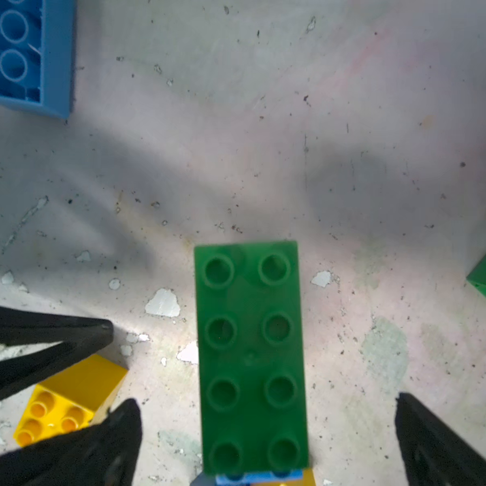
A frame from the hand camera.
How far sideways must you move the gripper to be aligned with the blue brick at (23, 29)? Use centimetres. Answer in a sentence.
To line the gripper up with the blue brick at (23, 29), it needs to move 12 centimetres to the left.
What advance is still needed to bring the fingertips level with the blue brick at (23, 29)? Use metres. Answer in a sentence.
Along the tool axis, the blue brick at (23, 29) sits beyond the tool tip by 0.11 metres.
